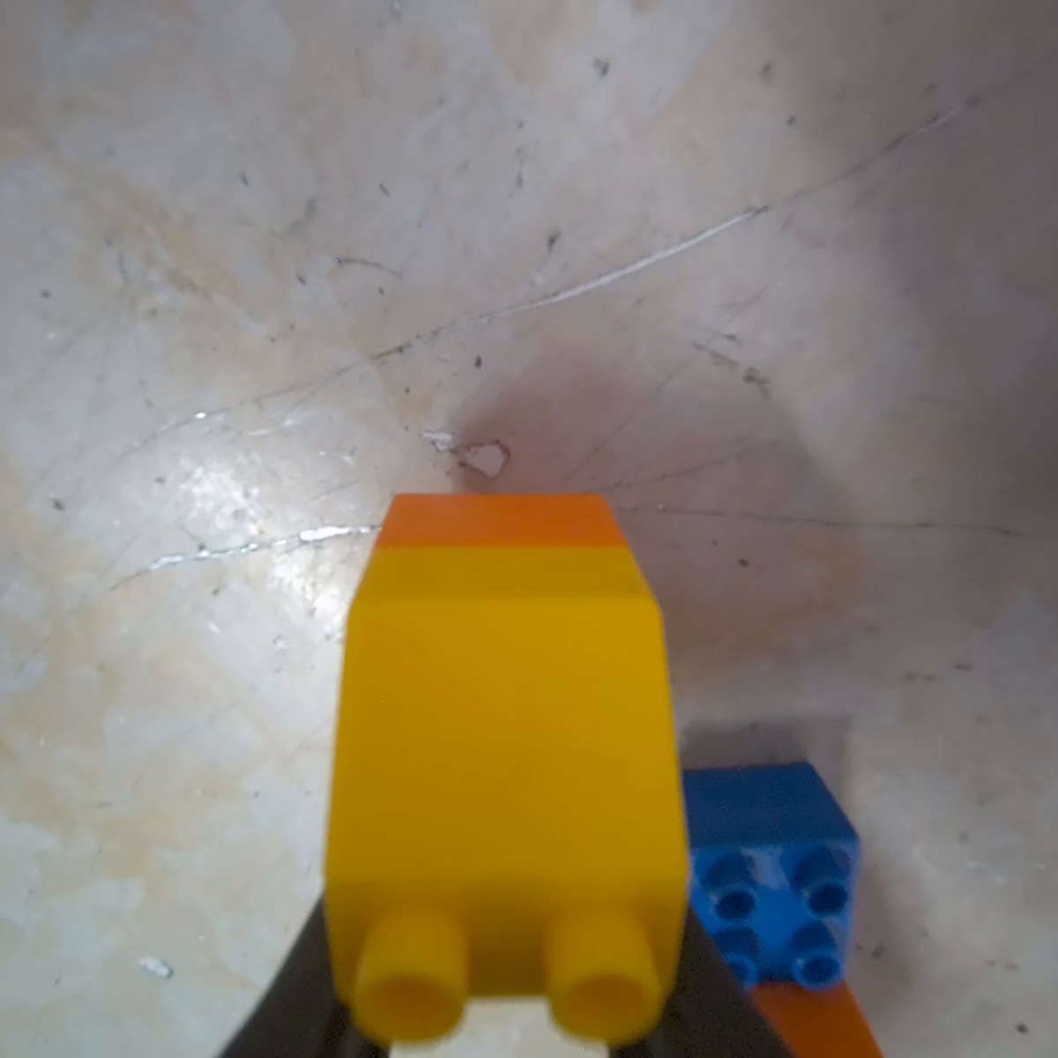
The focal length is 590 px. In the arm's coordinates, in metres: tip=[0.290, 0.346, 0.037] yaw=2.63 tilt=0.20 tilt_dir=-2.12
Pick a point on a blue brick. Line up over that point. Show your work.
Blue brick: pixel (771, 835)
Spot straight below the gripper: (494, 744)
Offset right in the picture ≈ 0.050 m
Offset up in the picture ≈ -0.006 m
Picture right, in the arm's axes = (cos(yaw), sin(yaw)) = (cos(2.63), sin(2.63)) = (-0.872, 0.490)
Picture up, in the arm's axes = (-sin(yaw), cos(yaw)) = (-0.490, -0.872)
Move = offset right * picture right + offset up * picture up = 0.050 * (-0.872, 0.490) + (-0.006) * (-0.490, -0.872) = (-0.041, 0.030) m
Goal = tip + move = (0.290, 0.346) + (-0.041, 0.030) = (0.249, 0.376) m
Length of the move = sqrt((-0.041)^2 + 0.030^2) = 0.051 m
Lined up before moving (within 0.02 m)? 0.051 >= 0.02, so no
